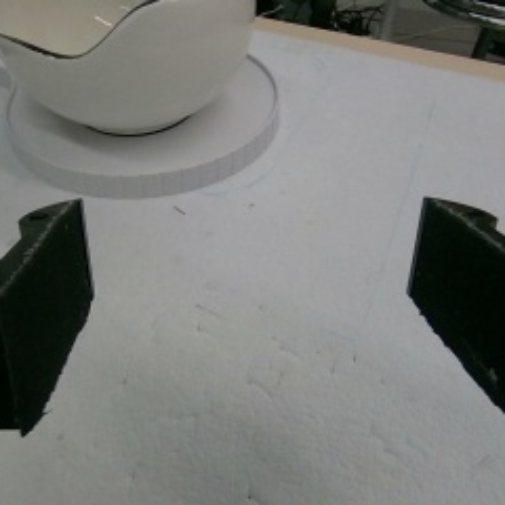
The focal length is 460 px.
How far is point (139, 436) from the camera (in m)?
0.156
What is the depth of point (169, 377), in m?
0.170
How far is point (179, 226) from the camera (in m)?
0.224
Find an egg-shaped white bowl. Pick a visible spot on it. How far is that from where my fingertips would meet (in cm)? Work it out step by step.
Where the fingertips would meet: pixel (250, 278), depth ≈ 11.2 cm
Egg-shaped white bowl: pixel (127, 78), depth ≈ 20.0 cm
Ahead = object depth - fingertip depth = 20.0 - 11.2 = 8.8 cm
Right of the fingertips ≈ -4.7 cm
Down from the fingertips ≈ -8.2 cm
Straight-line distance = sqrt(ahead^2 + right^2 + down^2) = sqrt(8.8^2 + (-4.7)^2 + (-8.2)^2) = 12.9 cm
